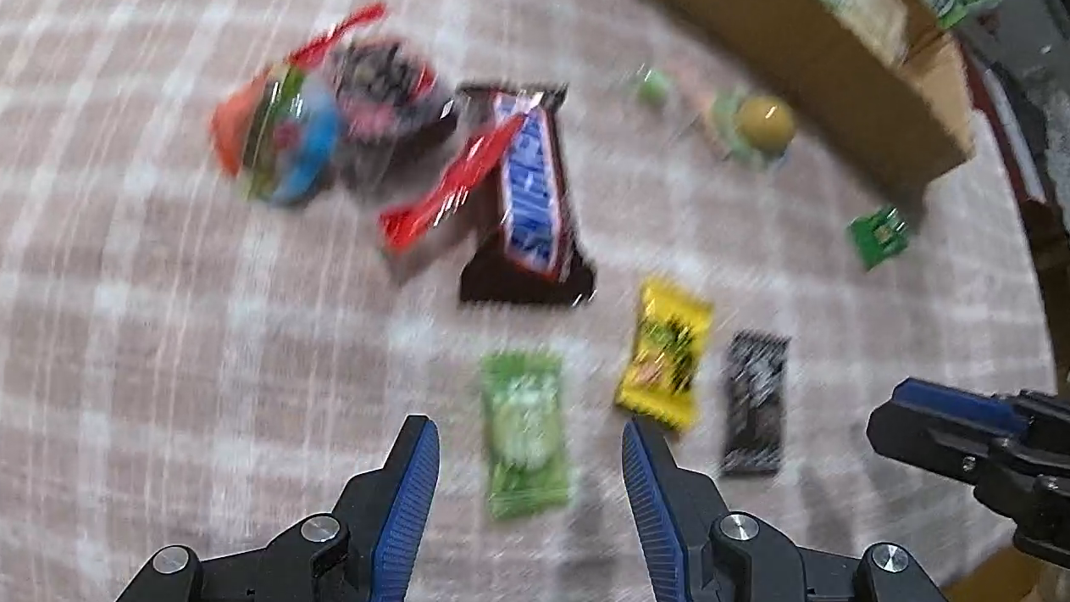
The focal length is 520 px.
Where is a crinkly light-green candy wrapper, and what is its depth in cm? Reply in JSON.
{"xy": [526, 443], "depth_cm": 14.7}
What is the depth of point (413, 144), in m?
0.14
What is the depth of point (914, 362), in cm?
22.1
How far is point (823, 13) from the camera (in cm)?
18.5
